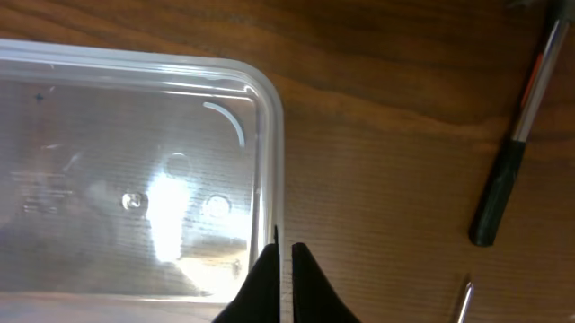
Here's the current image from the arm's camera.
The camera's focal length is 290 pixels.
Which side edge of the image, left or right, would the black handle reach if pushed sideways along the longest route out?
Options: left | right
Answer:
left
To put the black handle at the image centre by turning the camera, should the camera turn left or right?
Options: right | left
Answer:
right
